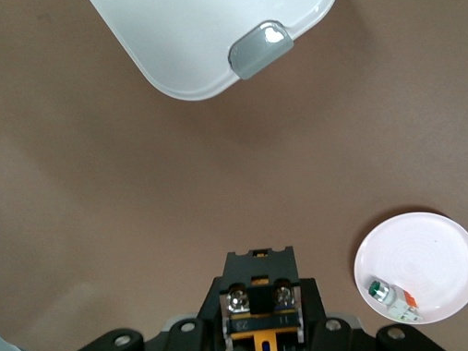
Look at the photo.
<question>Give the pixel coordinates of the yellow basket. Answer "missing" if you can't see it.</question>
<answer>missing</answer>
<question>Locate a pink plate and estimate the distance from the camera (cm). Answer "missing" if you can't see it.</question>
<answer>426,258, 54.1cm</answer>
